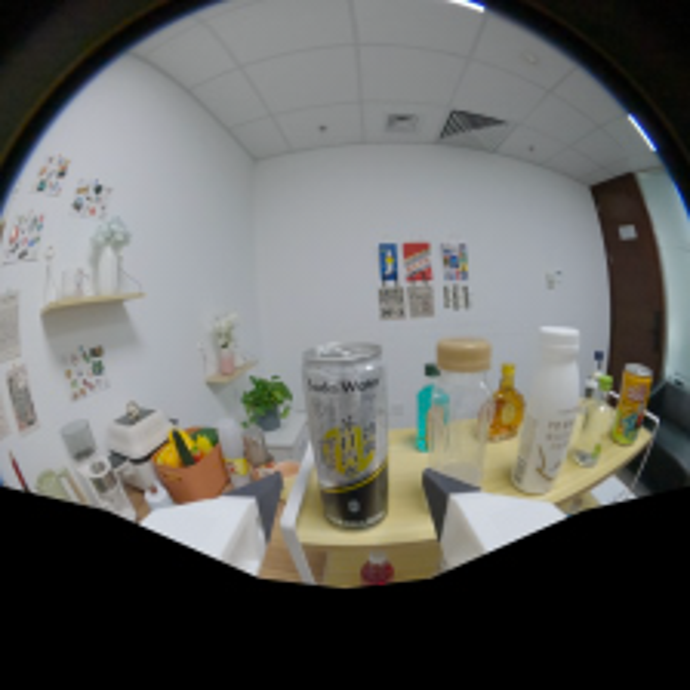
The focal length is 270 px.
Question: Can you tell if the spot at (192, 192) is more than 3 m away from the camera? Answer yes or no.
Answer: No.

Question: Would you say the spot at (543, 266) sits under 3.3 m away from the camera? Answer yes or no.
Answer: Yes.

Question: What's the range from the camera to the spot at (485, 294) (m)?
Answer: 1.87 m from the camera.

Question: For this image, is the camera closer to the spot at (398, 401) or not, when compared with the spot at (198, 368)? Answer yes or no.
Answer: No.

Question: How much is the distance from the spot at (365, 506) to the spot at (192, 192) (m)?
Answer: Looks like 1.52 m.

Question: Find the distance between the spot at (512, 401) and the camera. (in m)
Answer: About 0.27 m.

